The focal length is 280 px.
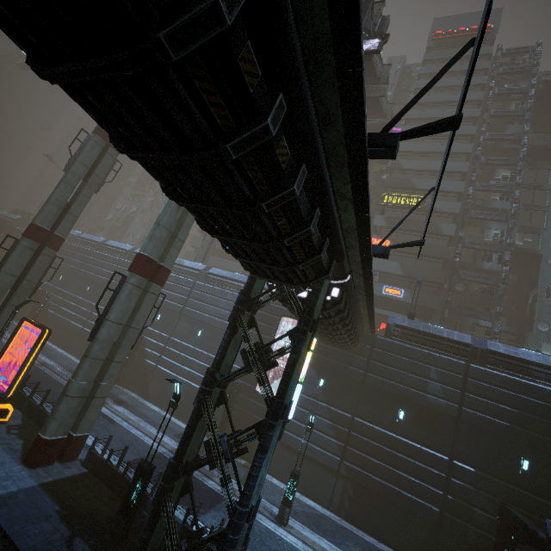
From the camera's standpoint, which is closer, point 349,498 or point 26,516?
point 26,516

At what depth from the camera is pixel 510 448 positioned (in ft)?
53.5

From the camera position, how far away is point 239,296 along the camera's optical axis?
33.7 feet

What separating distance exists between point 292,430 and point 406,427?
786 cm

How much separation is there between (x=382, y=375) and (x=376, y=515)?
27.2ft

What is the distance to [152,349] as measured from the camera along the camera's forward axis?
27125mm

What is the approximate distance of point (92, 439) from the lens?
15.6 metres

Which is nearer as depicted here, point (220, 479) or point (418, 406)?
point (220, 479)

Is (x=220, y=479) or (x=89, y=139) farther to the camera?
(x=89, y=139)

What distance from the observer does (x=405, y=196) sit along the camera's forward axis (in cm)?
3472

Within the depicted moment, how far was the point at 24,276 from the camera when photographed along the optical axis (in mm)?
18562

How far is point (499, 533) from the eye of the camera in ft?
48.2

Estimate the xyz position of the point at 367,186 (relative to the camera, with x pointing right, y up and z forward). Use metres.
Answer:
(2.09, 2.03, 6.29)

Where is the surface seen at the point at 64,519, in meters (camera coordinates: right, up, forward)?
(-7.53, -8.69, 9.81)

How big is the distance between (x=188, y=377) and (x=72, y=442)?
39.3 ft

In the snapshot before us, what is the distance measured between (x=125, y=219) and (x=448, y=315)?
2435 inches

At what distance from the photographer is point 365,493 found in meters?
17.7

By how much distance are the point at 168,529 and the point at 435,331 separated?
19562 millimetres

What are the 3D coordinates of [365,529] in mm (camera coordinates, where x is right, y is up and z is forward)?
(5577, -15717, 17078)

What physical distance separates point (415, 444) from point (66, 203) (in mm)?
29040

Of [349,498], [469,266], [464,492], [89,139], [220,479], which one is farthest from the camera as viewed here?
[469,266]

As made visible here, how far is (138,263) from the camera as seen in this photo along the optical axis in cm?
1405

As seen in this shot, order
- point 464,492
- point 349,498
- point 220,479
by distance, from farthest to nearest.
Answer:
point 349,498 → point 464,492 → point 220,479
